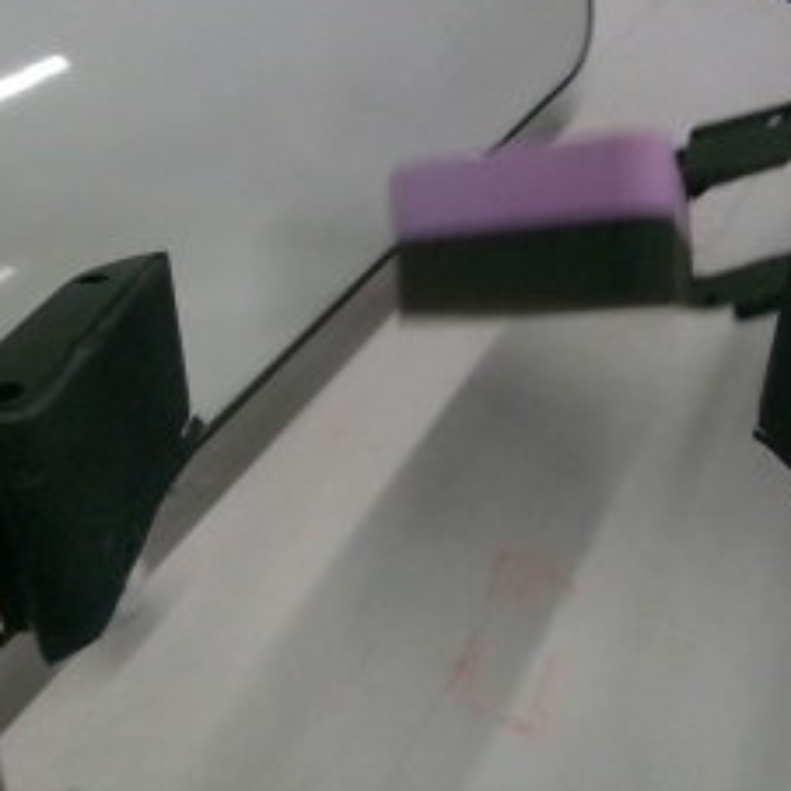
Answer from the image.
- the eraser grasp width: 0.029 m
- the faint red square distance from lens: 0.211 m
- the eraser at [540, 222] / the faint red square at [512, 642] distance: 0.127 m
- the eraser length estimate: 0.052 m
